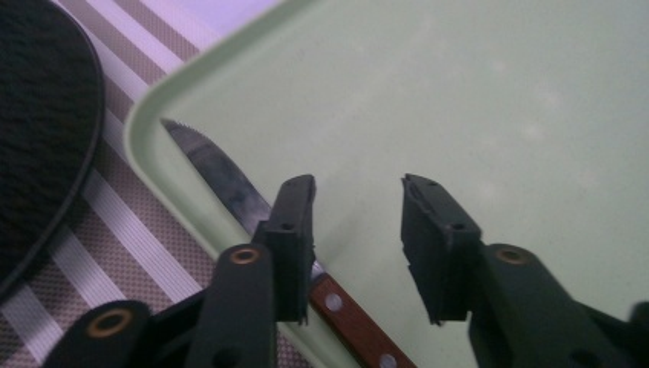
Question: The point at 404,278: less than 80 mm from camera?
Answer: Nope.

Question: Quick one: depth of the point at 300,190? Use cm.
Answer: About 9.5 cm from the camera.

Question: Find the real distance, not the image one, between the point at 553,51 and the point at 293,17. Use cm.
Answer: 15.3 cm or so.

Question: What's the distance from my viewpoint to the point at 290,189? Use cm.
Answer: Somewhere near 9.6 cm.

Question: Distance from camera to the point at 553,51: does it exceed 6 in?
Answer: Yep.

